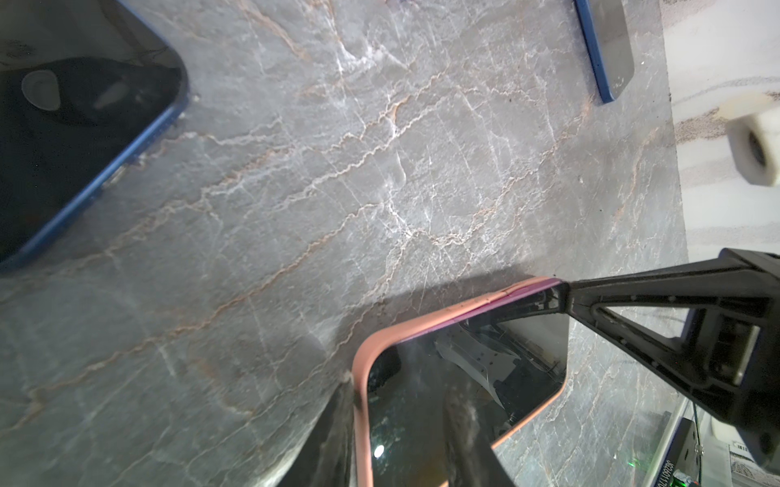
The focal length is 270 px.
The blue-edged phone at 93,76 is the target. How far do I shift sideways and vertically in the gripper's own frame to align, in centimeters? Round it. left: 8 and up: 9
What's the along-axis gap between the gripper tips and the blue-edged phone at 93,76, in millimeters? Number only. 17
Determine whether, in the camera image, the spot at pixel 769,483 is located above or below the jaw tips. below
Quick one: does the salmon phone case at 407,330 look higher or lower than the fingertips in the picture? higher
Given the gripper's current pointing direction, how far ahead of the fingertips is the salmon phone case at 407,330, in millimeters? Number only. 24
